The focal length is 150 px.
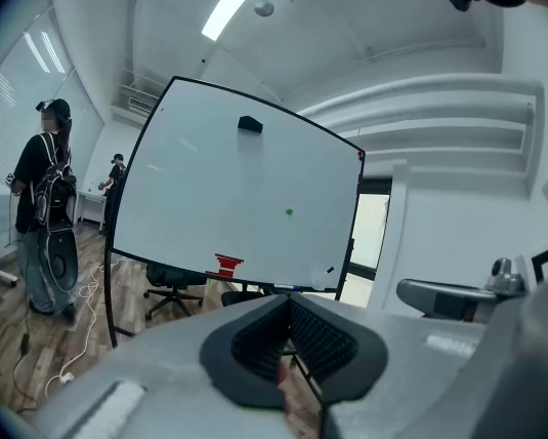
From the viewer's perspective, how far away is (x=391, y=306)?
2.769 feet

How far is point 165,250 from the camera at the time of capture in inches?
23.96

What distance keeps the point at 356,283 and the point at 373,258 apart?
13.06 inches

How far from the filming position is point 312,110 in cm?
97.6

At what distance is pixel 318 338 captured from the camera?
0.07 meters

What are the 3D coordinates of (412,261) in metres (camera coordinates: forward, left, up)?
(0.796, -0.912, -0.288)

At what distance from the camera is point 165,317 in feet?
4.45

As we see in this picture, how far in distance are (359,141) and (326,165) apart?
1.947ft

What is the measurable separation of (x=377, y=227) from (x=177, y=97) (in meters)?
1.78

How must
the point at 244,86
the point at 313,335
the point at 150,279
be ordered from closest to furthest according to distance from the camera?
the point at 313,335 < the point at 150,279 < the point at 244,86

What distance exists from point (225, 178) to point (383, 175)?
1.23 meters

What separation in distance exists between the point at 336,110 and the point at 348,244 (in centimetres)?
90.5

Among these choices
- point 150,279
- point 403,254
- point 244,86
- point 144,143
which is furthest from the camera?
point 244,86

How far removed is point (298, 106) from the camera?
1.78 metres

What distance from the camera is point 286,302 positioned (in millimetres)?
99

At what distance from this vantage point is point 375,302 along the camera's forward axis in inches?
36.63

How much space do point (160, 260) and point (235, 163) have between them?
0.55 meters

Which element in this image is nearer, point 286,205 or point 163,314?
point 286,205

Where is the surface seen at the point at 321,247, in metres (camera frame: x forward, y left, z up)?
(0.811, -0.255, -0.155)

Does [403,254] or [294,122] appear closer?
[294,122]

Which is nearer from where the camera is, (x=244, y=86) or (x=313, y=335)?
(x=313, y=335)

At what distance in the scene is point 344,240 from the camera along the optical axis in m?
0.85

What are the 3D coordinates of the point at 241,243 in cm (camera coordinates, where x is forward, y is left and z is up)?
(69.8, 15.0, -11.1)
